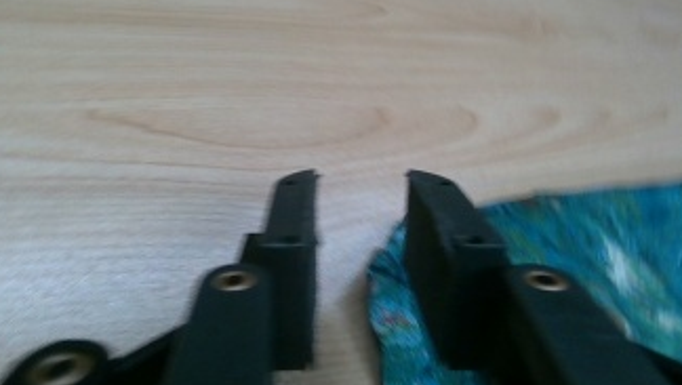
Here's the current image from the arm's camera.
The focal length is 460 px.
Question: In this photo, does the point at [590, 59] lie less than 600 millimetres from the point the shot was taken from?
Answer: yes

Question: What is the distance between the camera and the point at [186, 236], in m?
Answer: It's about 0.118 metres away.

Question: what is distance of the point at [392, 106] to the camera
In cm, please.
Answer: Roughly 17.5 centimetres from the viewpoint.

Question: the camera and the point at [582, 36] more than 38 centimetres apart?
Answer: no

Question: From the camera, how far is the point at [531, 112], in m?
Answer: I'd estimate 0.206 metres.

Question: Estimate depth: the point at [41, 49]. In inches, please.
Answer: I'd estimate 5.2 inches.

